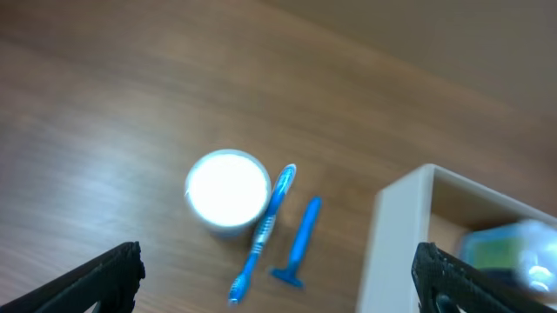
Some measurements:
pre-approach TCP alignment for the thin blue plastic razor at (285, 274)	1cm to the right and 20cm down.
